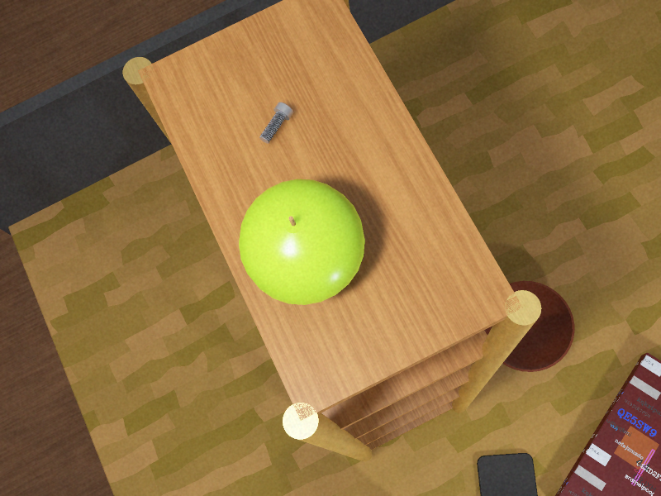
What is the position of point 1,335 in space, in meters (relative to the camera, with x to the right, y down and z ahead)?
(-0.846, 0.224, 2.000)

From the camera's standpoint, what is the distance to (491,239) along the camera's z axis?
3.861ft

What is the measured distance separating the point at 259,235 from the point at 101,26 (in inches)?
78.78

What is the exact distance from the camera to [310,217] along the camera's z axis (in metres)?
0.433

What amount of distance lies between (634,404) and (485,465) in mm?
220

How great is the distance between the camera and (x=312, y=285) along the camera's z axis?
1.435 feet

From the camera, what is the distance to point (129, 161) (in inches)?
49.66

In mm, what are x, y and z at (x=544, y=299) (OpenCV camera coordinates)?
(308, 75, 1123)

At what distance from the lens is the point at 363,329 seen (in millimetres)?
481

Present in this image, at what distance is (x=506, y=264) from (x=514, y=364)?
15.7cm

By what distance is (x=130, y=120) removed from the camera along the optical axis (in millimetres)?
1160

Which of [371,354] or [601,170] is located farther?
[601,170]

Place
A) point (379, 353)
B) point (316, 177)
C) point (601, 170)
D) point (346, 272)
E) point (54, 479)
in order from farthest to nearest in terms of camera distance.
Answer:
point (54, 479) → point (601, 170) → point (316, 177) → point (379, 353) → point (346, 272)

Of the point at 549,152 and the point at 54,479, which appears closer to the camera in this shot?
the point at 549,152

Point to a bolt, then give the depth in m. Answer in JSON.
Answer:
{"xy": [276, 121], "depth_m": 0.517}

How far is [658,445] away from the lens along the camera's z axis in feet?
3.424

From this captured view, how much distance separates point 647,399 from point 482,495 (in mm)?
260

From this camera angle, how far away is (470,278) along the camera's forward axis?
1.585ft
